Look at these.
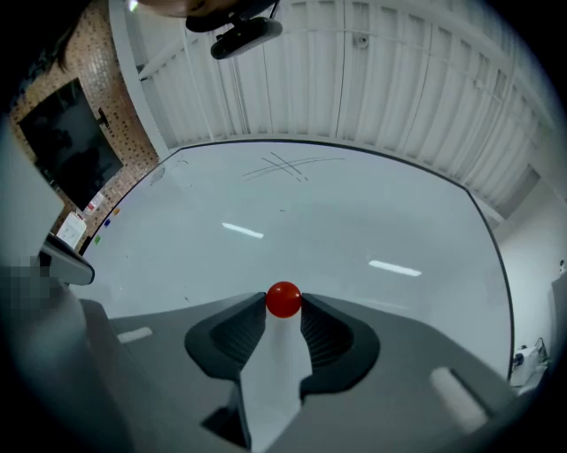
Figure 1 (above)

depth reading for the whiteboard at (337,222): 0.18m.
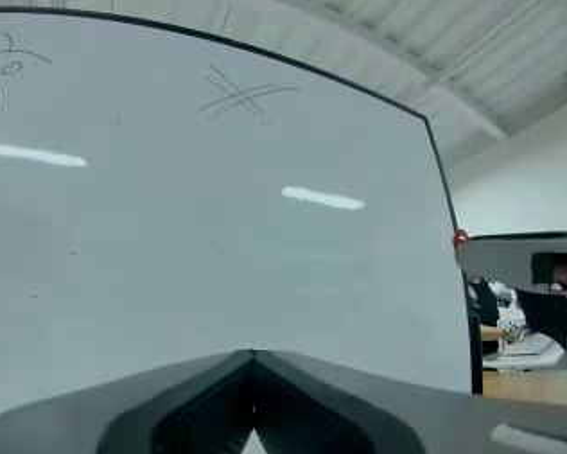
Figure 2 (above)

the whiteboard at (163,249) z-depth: 0.34m.
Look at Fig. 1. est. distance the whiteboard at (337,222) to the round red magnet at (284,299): 0.13m.
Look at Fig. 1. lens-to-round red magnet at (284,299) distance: 0.10m.
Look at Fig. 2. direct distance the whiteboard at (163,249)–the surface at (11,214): 0.21m.
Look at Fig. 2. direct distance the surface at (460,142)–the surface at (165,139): 3.96m.
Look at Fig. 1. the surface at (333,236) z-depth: 0.17m.
